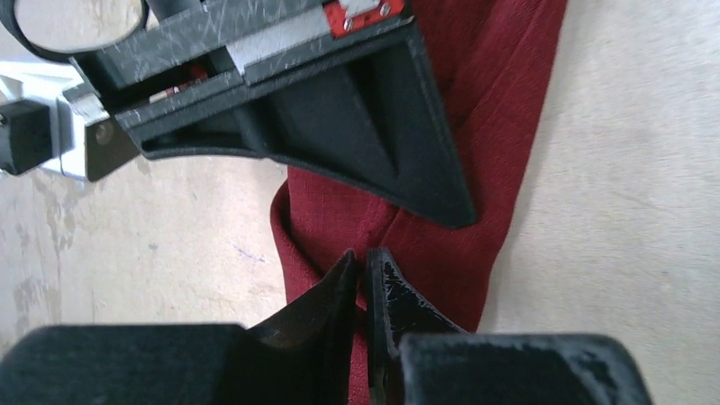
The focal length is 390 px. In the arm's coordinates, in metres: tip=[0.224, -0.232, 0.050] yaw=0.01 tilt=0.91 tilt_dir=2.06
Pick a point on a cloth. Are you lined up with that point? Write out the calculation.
Cloth: at (489, 13)
Going straight down, the gripper lands at: (392, 249)
Offset right in the picture ≈ 0.038 m
Offset up in the picture ≈ 0.094 m
Picture right, in the arm's axes = (cos(yaw), sin(yaw)) = (cos(0.01), sin(0.01)) = (1.000, 0.010)
Picture up, in the arm's axes = (-sin(yaw), cos(yaw)) = (-0.010, 1.000)
Move = offset right × picture right + offset up × picture up = 0.038 × (1.000, 0.010) + 0.094 × (-0.010, 1.000) = (0.037, 0.094) m
New position = tip + move = (0.224, -0.232) + (0.037, 0.094) = (0.261, -0.138) m
Distance to move = √(0.037² + 0.094²) = 0.101 m
Lined up (within 0.02 m)? 0.101 ≥ 0.02, so no
